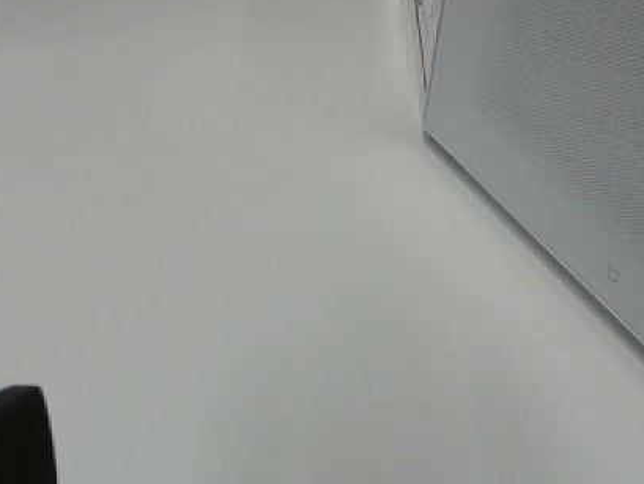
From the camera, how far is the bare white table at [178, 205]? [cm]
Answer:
48.2 centimetres
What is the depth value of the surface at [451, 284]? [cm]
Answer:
44.4 centimetres
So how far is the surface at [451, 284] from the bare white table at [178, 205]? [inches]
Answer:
6.8 inches
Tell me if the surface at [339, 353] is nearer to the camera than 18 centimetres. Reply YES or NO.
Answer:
NO
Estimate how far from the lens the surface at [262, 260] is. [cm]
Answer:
45.3 centimetres
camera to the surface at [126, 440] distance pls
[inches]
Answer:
14.8 inches
